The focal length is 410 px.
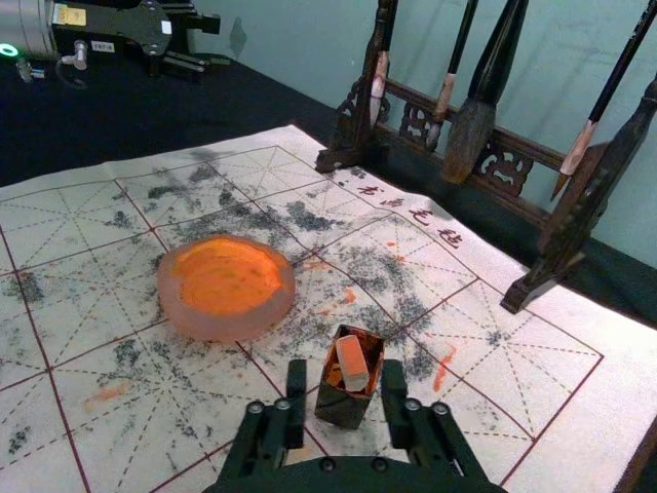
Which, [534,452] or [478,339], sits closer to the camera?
[534,452]

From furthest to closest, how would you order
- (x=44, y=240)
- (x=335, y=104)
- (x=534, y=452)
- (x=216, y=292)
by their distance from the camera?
(x=335, y=104), (x=44, y=240), (x=216, y=292), (x=534, y=452)

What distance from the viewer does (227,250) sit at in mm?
311

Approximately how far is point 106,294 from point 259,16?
0.631 metres

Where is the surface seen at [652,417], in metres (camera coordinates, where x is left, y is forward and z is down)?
(-0.198, 0.243, 0.104)

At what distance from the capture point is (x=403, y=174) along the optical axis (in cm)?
47.3

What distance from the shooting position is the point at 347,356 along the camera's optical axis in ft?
0.640

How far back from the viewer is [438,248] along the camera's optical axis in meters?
0.356

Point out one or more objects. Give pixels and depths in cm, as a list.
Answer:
- dish (221, 328): 25.3 cm
- open-topped box (341, 408): 20.5 cm
- orange ink (231, 272): 29.2 cm
- small block (354, 363): 19.3 cm

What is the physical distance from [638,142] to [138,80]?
66.1cm

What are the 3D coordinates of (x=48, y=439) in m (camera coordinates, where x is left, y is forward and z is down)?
(0.138, 0.199, 0.096)

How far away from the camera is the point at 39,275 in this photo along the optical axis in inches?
11.30

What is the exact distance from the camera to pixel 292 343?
26.1 centimetres

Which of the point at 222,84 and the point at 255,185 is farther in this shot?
the point at 222,84

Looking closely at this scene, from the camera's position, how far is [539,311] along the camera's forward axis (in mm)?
309

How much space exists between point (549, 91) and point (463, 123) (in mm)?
153

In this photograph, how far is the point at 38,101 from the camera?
53.0 cm

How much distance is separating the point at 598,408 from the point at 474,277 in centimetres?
12.3
